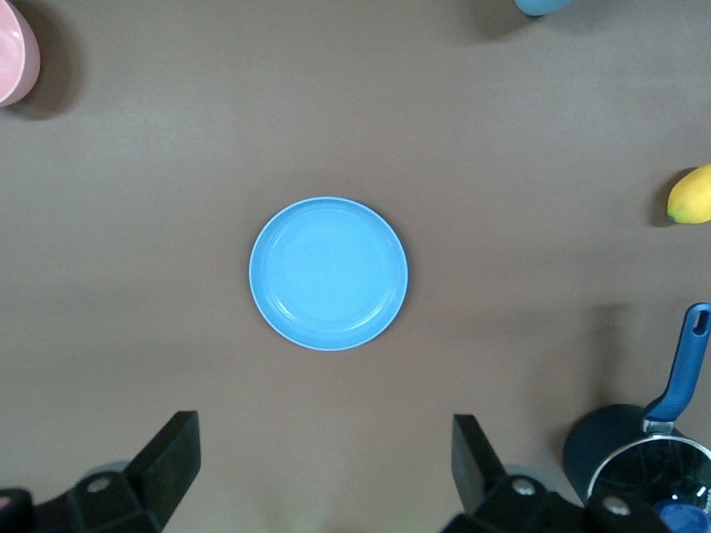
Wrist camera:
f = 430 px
Question: Estimate the distance between the camera and the blue plate at (328, 274). Answer in millimeters. No need to be exact.
Answer: Around 559 millimeters.

Question: What's the distance between the blue plate at (328, 274) and the point at (170, 281)? Answer in millimeters. No need to be exact.
Answer: Estimated: 211 millimeters.

Question: the depth at the point at (597, 271)? Answer in millimeters. No need to be exact.
Answer: Depth: 556 millimeters.

Question: Estimate the distance between the camera and the point at (66, 372). Answer in millimeters. No need to be exact.
Answer: Approximately 600 millimeters.

